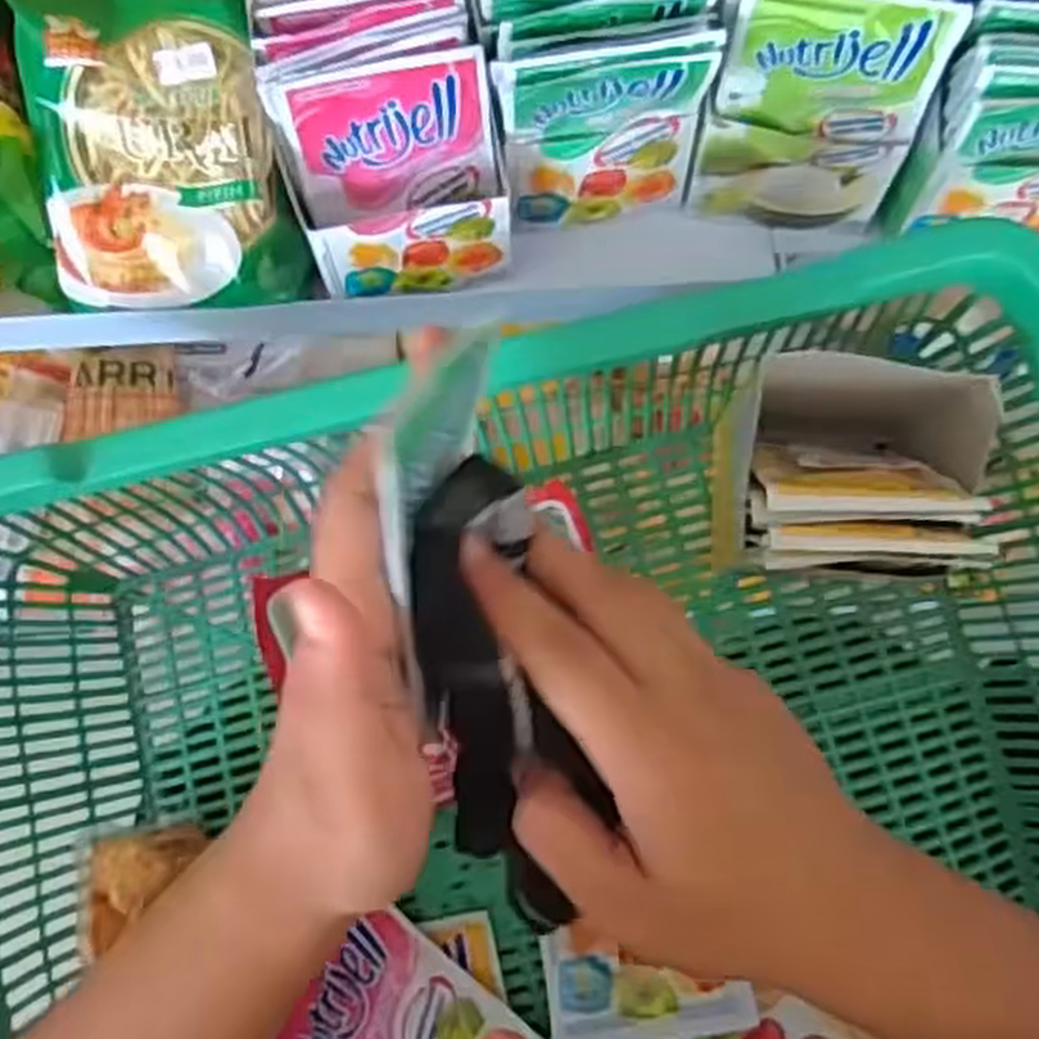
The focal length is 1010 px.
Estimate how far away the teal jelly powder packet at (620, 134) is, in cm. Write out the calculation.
Opposite edges: (492, 68), (719, 68)
True span ≈ 9.2 cm
Apparent span = 719 − 492 = 227 px
Depth = focal length × true span / apparent span = 1010 × 9.2 / 227 = 40.9 cm
